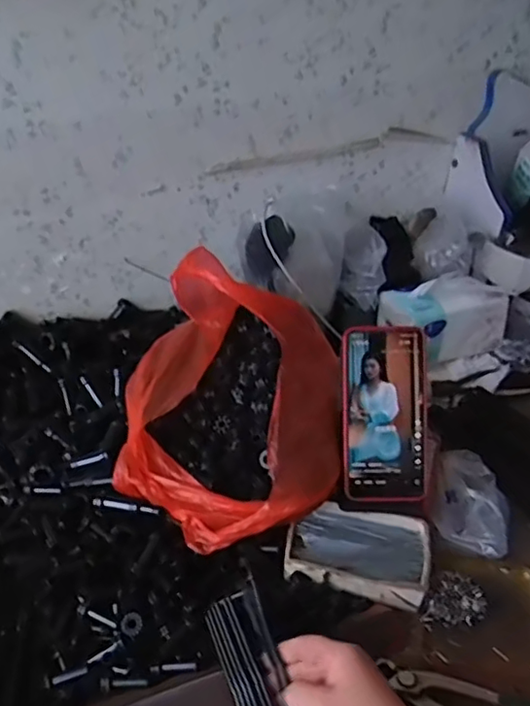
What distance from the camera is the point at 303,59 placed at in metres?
0.788

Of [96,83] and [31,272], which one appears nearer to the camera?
[96,83]

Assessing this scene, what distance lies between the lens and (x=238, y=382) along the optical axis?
0.622 m

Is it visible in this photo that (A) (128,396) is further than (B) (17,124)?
No

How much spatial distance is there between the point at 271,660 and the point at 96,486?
0.235 m

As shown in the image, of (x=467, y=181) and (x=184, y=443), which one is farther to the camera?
(x=467, y=181)

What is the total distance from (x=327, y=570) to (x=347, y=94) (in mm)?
626

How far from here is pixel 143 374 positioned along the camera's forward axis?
0.631 m

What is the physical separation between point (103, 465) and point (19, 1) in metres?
0.476

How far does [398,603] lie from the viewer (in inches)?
20.86

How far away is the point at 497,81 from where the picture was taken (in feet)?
3.065

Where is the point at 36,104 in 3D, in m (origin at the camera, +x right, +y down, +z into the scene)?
(-0.255, -0.274, 0.681)

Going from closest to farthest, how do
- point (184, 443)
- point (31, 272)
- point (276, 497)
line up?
point (276, 497) → point (184, 443) → point (31, 272)

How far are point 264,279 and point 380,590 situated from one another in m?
0.415

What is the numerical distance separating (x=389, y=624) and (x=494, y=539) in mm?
132

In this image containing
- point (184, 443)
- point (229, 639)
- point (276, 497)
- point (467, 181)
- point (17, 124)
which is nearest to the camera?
point (229, 639)

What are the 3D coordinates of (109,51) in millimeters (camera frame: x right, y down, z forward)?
(-173, -331, 688)

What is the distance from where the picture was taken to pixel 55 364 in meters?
0.747

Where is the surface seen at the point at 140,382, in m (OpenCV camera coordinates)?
(-0.131, 0.032, 0.626)

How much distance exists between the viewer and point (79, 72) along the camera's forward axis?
684mm

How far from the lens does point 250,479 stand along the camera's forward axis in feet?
1.851

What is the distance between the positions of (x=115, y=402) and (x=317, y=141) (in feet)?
1.512

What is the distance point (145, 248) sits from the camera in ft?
2.698
